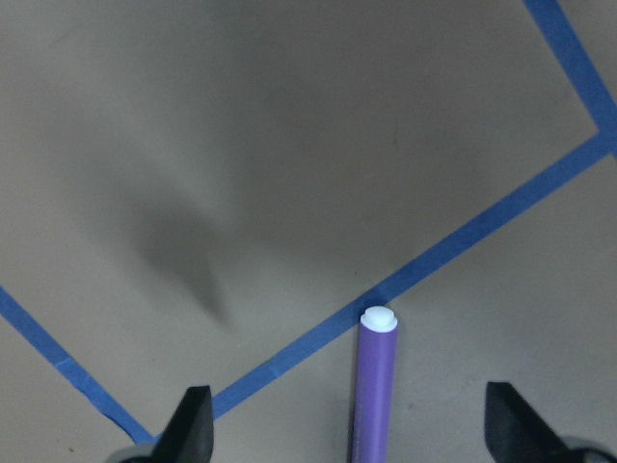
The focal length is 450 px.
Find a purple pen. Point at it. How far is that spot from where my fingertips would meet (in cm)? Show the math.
Where the fingertips would meet: pixel (345, 393), depth ≈ 16.0 cm
Purple pen: pixel (378, 322), depth ≈ 18.2 cm
Forward = object depth − fingertip depth = 18.2 − 16.0 = 2.2 cm
Right of the fingertips ≈ 1.5 cm
Down from the fingertips ≈ -2.1 cm
Straight-line distance = √(forward² + right² + down²) = √(2.2² + 1.5² + (-2.1)²) = 3.4 cm
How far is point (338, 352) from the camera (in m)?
0.197
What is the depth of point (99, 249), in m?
0.183
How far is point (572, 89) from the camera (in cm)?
16.8
